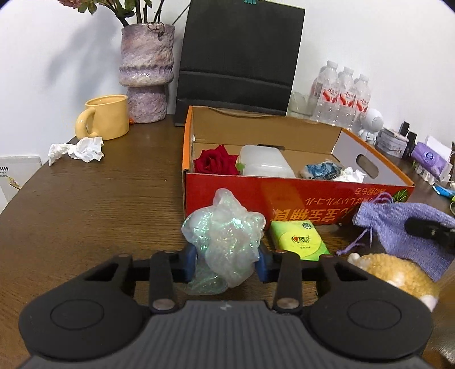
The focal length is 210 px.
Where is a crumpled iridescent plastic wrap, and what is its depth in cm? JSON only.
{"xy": [225, 236], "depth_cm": 12.4}
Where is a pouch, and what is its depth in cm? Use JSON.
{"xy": [401, 231], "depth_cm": 16.3}
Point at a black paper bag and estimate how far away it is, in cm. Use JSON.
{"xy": [239, 57], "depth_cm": 39.5}
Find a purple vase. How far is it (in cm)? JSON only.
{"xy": [146, 74], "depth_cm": 38.7}
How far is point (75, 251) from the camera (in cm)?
16.7
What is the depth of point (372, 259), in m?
0.146
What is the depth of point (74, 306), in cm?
4.7
